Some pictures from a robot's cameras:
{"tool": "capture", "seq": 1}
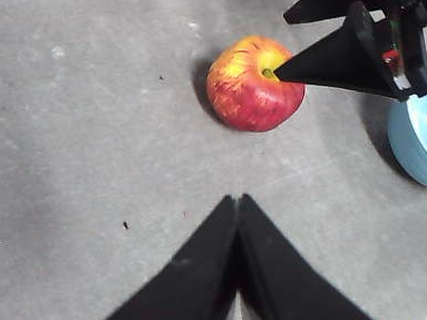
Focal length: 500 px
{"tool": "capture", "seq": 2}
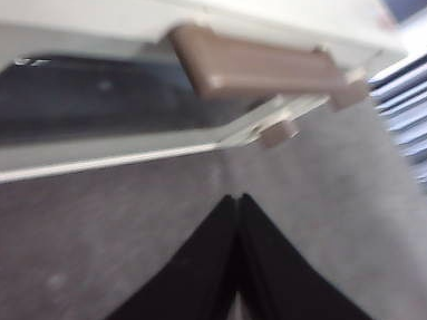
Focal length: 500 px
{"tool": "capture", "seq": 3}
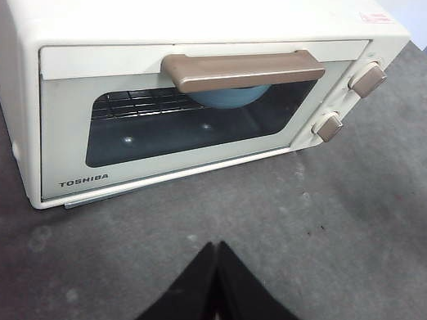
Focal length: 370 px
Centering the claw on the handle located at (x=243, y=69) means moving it 1.7 cm right and 4.1 cm up.
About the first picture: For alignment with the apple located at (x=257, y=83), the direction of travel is right.
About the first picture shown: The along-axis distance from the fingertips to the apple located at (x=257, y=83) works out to 24.8 cm.
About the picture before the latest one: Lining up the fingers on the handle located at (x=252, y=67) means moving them 0.5 cm right and 0.7 cm up.
